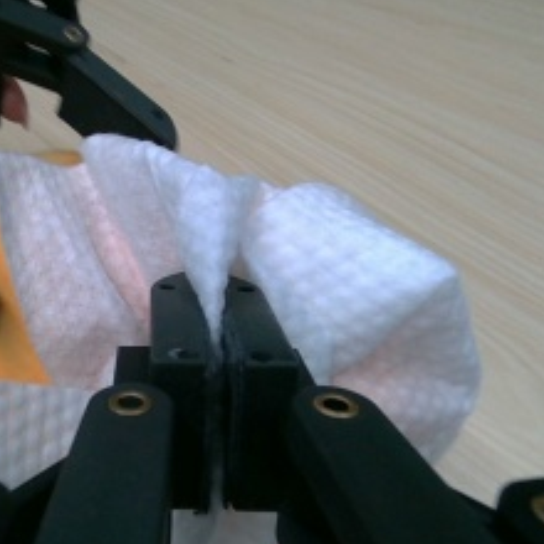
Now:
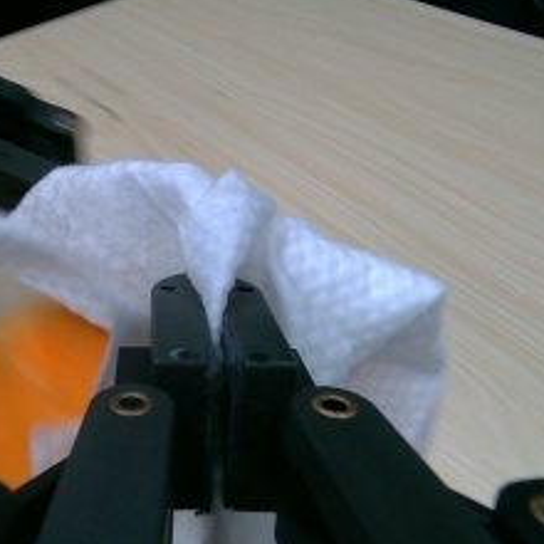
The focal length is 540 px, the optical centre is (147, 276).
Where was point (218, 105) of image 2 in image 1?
[224, 70]
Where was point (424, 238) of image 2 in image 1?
[445, 202]
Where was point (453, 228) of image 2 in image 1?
[477, 191]
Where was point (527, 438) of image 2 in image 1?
out of view
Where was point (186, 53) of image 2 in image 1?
[190, 19]
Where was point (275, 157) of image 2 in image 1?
[285, 121]
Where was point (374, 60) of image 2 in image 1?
[388, 21]
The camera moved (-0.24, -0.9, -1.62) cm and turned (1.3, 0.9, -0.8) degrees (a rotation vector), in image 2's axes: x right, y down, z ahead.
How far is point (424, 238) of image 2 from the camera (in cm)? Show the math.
Match in image 1: (445, 202)
Lens distortion: small
Corrected for the turn = (445, 202) rotated by (-1.3, -0.9, 0.8) degrees = (434, 219)
Parallax in y = 219 - 238 = -19 px
Pixels from centre = 219 - 276 = -57 px
Depth = (focal length * move down - pixels from centre * move ahead) / parallax = (540 * (-0.9) - (-57) * (-1.62)) / (-19) = (-486 - 92.34) / (-19) = -578.34 / (-19) = 30.4 cm
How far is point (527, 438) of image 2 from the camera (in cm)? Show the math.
Match in image 1: out of view, so can't triangulate
Estimated depth ~ 21.6 cm
